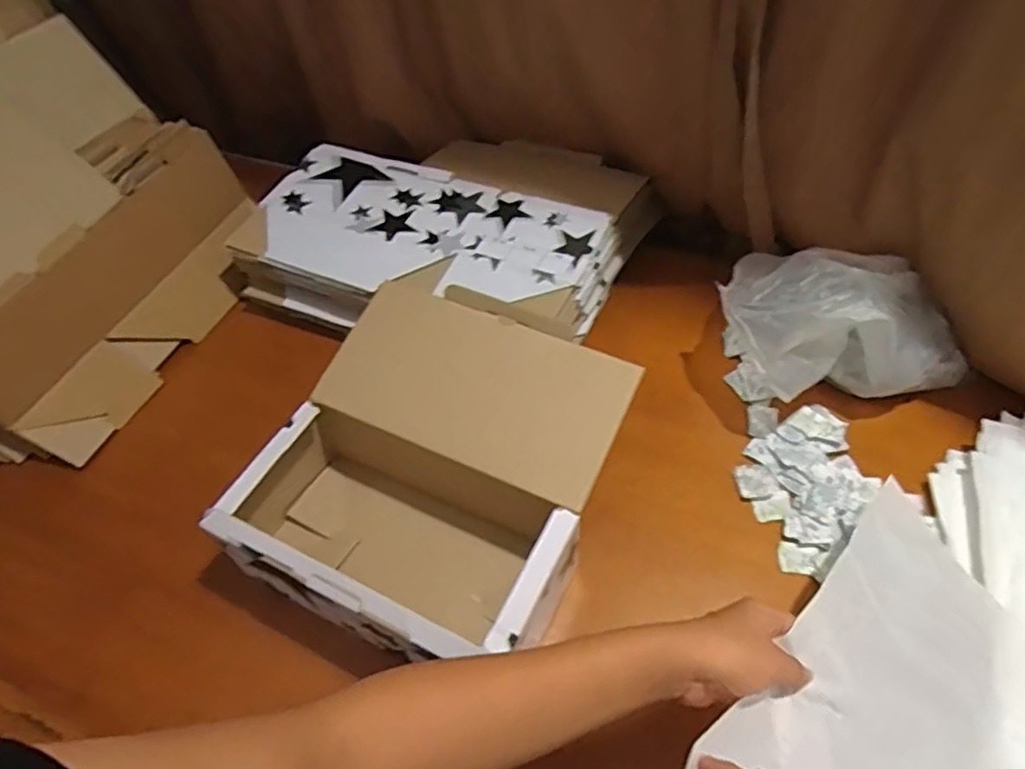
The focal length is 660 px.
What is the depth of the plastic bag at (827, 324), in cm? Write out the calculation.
Opposite edges: (725, 378), (968, 367)
Physical size ≈ 25.0 cm
Size in pixels = √((968 - 725)² + (378 - 367)²) = 243 px
Distance from the camera = focal length · physical size / size in pixels = 660 · 25.0 / 243 = 67.9 cm
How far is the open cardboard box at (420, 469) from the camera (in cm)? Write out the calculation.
Opposite edges: (215, 501), (551, 622)
Physical size ≈ 34.1 cm
Size in pixels = √((551 - 215)² + (622 - 501)²) = 357 px
Distance from the camera = focal length · physical size / size in pixels = 660 · 34.1 / 357 = 63.0 cm
